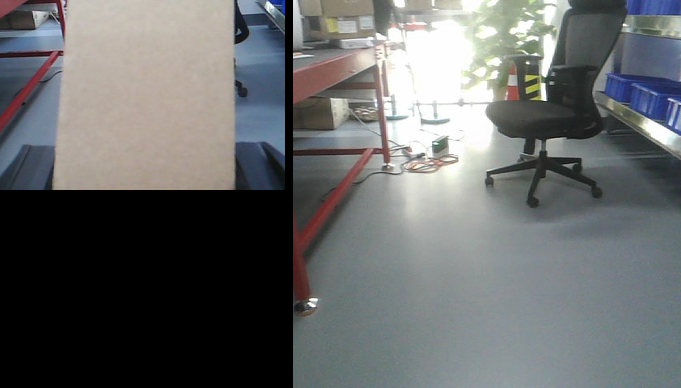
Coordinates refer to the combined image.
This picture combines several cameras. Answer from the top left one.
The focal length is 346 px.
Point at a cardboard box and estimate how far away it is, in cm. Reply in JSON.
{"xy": [147, 75], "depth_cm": 8.9}
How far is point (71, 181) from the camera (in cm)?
8.5
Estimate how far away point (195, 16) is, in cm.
9.2
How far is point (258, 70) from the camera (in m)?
2.366
